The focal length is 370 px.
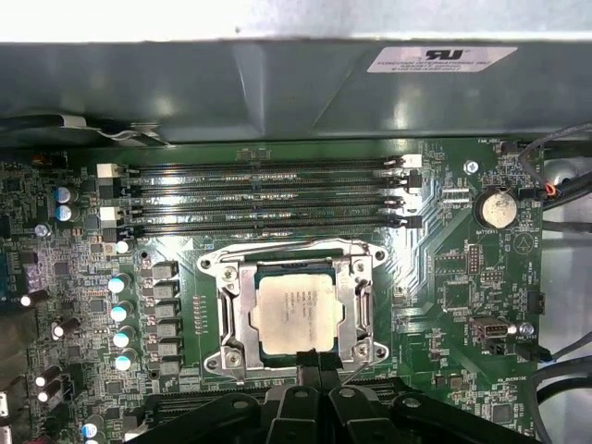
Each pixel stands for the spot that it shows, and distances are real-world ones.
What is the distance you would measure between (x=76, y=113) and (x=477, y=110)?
0.504 feet

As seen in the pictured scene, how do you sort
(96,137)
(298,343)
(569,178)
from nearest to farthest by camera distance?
(96,137), (298,343), (569,178)

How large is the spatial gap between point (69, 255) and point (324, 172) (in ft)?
0.467

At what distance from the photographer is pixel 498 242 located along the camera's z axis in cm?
20.9

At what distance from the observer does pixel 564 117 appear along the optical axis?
0.515ft

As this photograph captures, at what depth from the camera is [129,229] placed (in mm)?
180

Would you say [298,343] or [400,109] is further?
[298,343]

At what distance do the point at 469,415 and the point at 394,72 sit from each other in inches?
3.77

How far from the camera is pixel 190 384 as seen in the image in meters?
0.203

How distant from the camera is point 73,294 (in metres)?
0.194

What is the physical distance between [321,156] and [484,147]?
0.093 meters

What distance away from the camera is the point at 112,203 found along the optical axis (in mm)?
178

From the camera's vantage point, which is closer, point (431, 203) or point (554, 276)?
point (431, 203)

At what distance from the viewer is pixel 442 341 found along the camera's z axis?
8.37 inches

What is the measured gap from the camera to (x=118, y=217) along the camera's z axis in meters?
0.177

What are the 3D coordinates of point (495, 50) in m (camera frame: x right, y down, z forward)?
(0.045, -0.040, 0.081)

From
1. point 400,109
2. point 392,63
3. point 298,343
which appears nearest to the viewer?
point 392,63

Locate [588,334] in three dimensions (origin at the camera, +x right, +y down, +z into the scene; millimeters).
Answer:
(138, 51, 171)

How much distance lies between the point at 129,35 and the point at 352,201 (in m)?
0.163

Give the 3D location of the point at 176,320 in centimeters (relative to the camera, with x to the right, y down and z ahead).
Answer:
(-6.5, 5.1, 19.7)

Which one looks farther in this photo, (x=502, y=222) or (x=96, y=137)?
(x=502, y=222)

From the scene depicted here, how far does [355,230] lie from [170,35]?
6.55 inches

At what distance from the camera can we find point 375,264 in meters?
0.204
